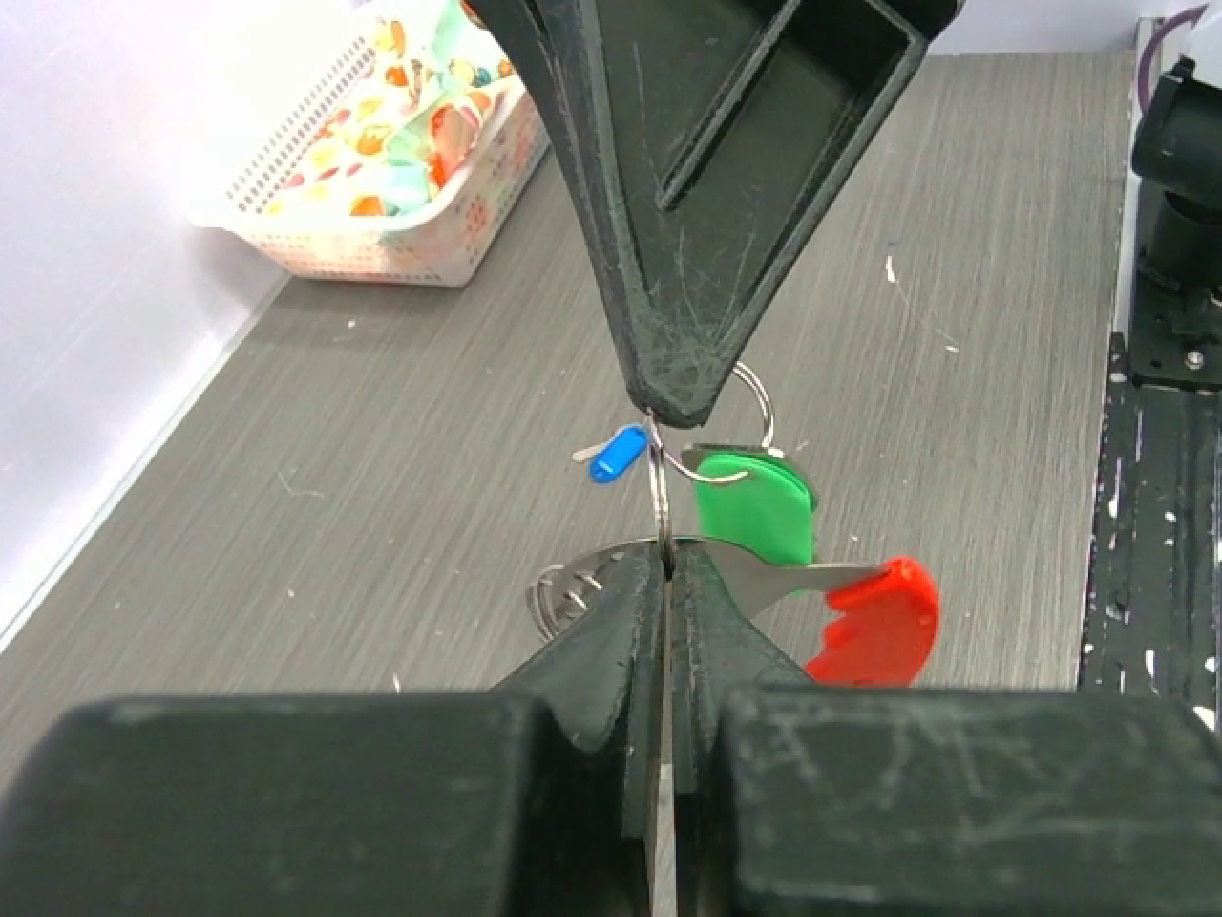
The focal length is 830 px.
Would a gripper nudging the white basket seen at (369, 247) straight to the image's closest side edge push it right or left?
left
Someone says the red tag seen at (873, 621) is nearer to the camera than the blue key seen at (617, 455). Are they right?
yes
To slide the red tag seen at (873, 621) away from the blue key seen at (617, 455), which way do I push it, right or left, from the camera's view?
right
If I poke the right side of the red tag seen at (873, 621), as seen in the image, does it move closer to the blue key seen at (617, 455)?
yes
